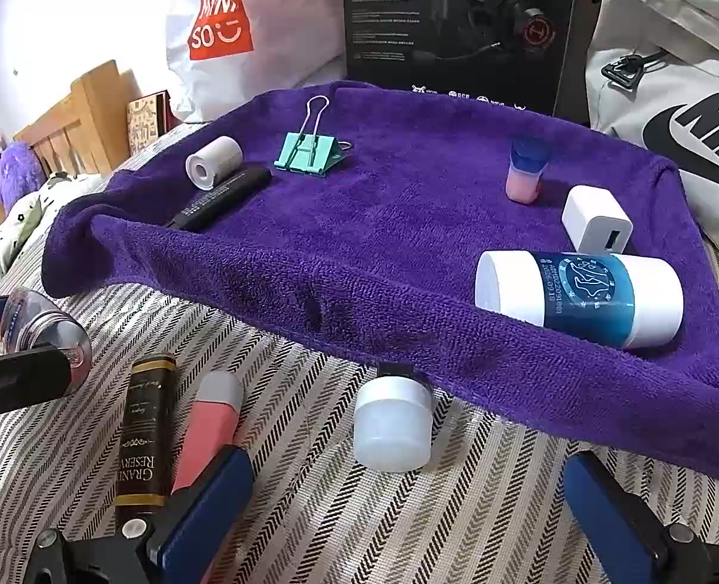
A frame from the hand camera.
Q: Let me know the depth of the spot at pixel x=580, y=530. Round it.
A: 8 cm
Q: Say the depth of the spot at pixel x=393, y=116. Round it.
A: 26 cm
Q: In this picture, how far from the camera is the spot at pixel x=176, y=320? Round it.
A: 16 cm
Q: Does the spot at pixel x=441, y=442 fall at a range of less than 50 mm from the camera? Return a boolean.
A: False
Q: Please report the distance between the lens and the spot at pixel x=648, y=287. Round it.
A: 10 cm
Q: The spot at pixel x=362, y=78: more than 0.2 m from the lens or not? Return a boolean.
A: True
